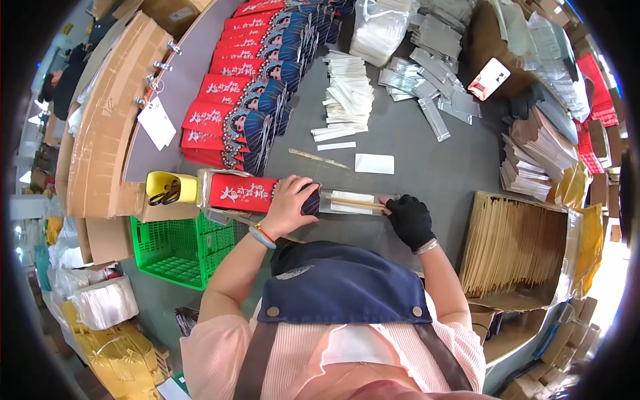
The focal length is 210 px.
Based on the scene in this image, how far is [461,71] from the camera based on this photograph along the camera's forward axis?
405 mm

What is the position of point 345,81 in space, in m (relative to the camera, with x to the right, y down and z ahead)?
(0.057, -0.279, 0.433)

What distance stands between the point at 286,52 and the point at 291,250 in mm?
487

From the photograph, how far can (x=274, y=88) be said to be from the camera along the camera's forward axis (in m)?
0.438

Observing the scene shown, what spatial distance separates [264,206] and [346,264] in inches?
10.31

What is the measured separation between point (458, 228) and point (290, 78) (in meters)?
0.565

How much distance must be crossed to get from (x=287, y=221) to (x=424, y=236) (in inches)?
10.91

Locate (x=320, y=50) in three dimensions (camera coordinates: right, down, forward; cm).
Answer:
(-0.3, -41.8, 47.2)

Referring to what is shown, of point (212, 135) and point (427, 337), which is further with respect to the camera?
point (212, 135)

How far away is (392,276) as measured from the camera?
27.2 centimetres

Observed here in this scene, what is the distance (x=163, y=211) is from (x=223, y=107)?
37.9 centimetres

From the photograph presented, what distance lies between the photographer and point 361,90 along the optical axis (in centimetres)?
43.4

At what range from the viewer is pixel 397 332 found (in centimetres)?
18.9

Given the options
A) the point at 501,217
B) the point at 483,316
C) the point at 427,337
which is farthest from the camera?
the point at 483,316

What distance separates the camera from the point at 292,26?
14.92 inches

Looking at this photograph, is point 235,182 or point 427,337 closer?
point 427,337

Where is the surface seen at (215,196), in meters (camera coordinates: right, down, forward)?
(-0.268, -0.004, 0.468)

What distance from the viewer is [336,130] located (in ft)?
1.548

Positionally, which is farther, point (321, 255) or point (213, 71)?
point (213, 71)

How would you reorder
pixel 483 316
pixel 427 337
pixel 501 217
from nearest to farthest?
pixel 427 337
pixel 501 217
pixel 483 316

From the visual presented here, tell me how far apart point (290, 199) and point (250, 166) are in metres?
0.143

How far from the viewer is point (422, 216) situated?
39.8cm

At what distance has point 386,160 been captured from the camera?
460mm
